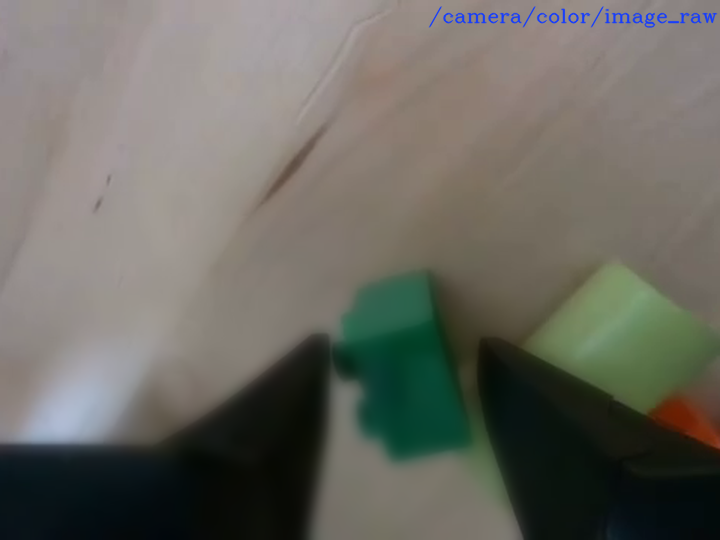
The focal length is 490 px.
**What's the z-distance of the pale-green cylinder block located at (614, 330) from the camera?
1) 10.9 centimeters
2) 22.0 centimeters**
1) 10.9 centimeters

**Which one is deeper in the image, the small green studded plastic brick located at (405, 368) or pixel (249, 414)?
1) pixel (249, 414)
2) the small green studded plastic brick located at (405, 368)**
2) the small green studded plastic brick located at (405, 368)

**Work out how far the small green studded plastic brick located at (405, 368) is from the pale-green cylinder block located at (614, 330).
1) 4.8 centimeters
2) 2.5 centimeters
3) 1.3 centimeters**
1) 4.8 centimeters

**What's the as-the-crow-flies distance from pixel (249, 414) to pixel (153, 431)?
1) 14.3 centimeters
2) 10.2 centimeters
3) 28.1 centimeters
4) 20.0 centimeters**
2) 10.2 centimeters

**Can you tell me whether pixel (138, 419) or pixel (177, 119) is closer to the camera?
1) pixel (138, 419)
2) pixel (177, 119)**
2) pixel (177, 119)

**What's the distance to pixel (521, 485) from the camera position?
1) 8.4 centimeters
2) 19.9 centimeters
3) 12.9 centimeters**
1) 8.4 centimeters

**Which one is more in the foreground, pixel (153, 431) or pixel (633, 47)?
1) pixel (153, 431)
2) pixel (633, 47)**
2) pixel (633, 47)

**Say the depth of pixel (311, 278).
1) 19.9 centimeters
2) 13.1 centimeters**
2) 13.1 centimeters

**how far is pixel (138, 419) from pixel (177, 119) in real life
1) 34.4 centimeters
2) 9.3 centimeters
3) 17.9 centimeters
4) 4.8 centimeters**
2) 9.3 centimeters

